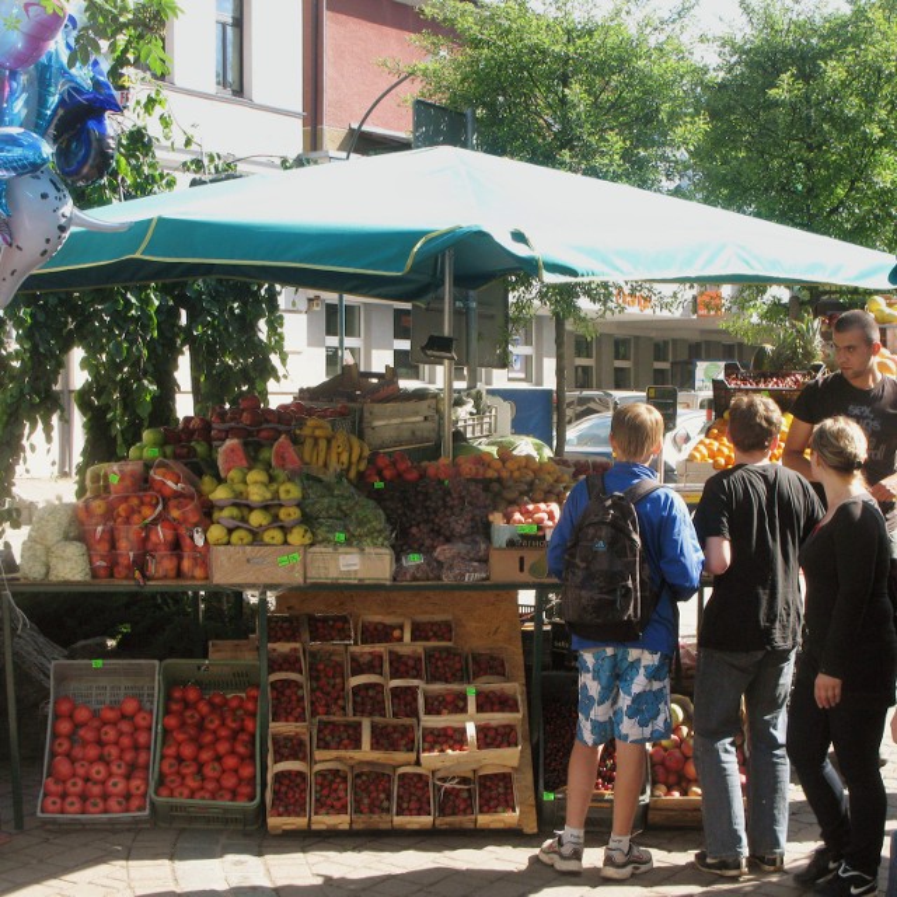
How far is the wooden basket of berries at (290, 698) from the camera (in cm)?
549.2
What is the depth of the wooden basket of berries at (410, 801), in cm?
520.3
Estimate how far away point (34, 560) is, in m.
5.301
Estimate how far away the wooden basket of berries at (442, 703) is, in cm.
544.1
